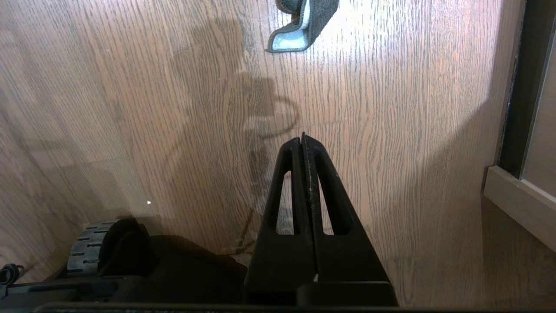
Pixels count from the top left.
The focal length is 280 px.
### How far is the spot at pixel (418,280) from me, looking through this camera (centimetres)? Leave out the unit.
59.2

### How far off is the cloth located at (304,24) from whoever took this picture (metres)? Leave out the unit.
0.356

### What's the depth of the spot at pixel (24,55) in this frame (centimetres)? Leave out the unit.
41.8

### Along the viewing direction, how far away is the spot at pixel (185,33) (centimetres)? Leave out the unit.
40.6

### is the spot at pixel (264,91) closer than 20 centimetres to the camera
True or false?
false

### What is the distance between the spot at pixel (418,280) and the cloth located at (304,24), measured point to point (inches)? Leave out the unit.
22.3

